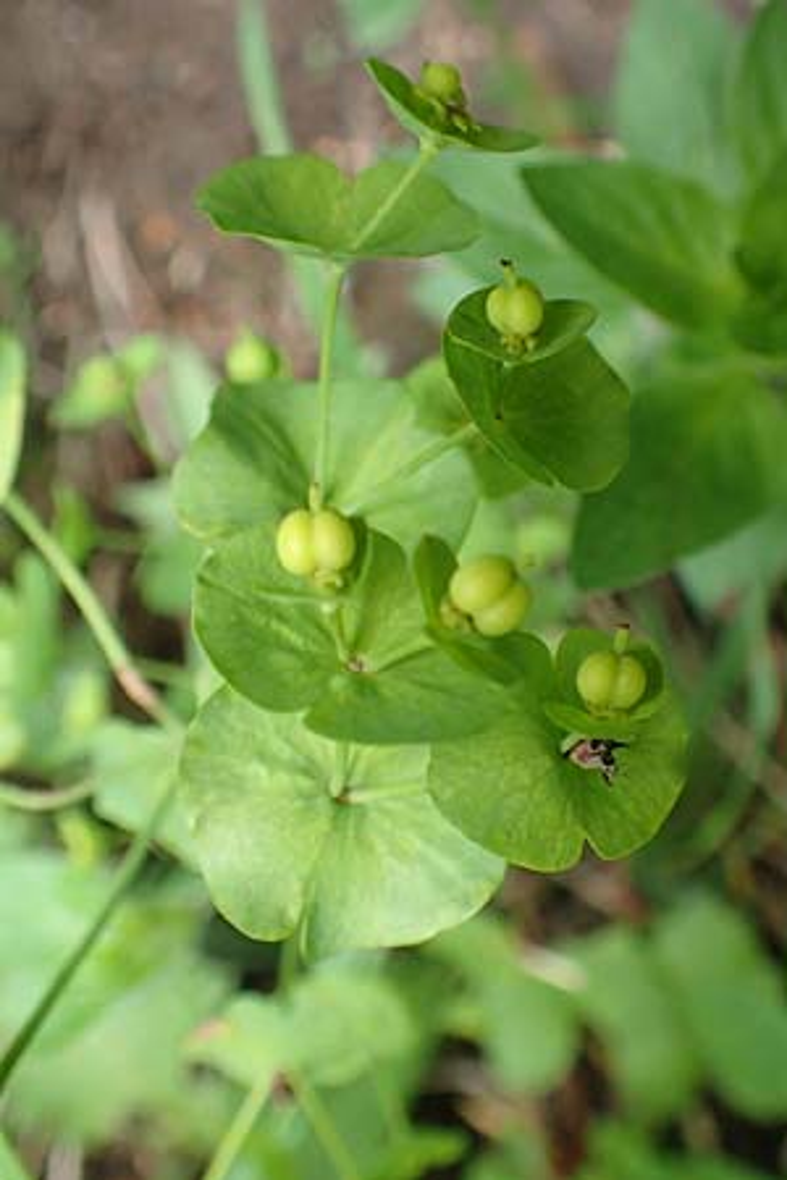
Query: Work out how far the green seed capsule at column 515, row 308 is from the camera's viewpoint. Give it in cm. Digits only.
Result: 14.1
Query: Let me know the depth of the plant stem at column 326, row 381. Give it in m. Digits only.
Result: 0.151
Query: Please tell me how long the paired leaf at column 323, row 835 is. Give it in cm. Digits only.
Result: 1.9
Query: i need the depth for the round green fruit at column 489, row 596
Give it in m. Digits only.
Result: 0.142
